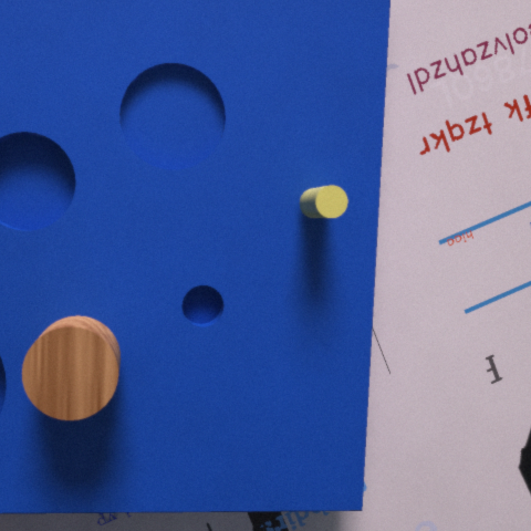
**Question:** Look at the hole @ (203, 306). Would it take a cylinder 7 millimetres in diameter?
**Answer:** yep

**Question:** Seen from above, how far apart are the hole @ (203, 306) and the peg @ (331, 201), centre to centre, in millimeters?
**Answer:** around 45 millimetres

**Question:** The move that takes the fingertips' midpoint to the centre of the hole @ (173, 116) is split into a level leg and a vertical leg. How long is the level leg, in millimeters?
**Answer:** around 62 millimetres

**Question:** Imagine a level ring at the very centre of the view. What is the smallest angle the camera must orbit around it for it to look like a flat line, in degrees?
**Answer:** around 79°

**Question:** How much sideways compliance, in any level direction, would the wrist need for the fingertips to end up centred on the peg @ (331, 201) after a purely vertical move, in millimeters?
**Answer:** around 60 millimetres

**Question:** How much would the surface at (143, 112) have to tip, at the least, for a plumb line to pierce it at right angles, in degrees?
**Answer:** around 0°

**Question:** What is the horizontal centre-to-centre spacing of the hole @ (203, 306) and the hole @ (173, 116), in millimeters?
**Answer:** around 56 millimetres

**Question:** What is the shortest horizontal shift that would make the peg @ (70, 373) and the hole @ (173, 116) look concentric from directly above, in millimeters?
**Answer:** around 75 millimetres

